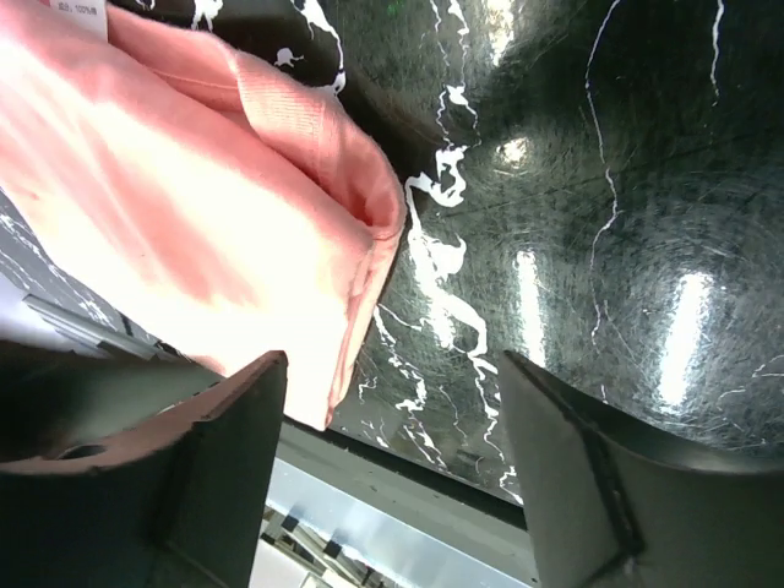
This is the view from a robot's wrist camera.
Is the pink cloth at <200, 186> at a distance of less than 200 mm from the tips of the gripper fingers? yes
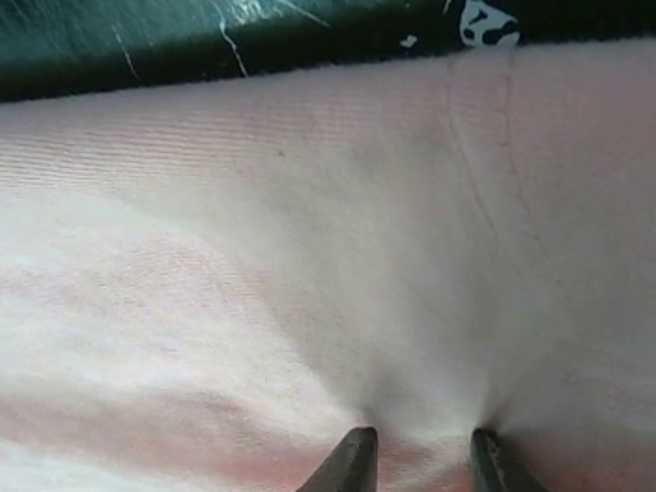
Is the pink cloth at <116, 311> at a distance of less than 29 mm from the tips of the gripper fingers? no
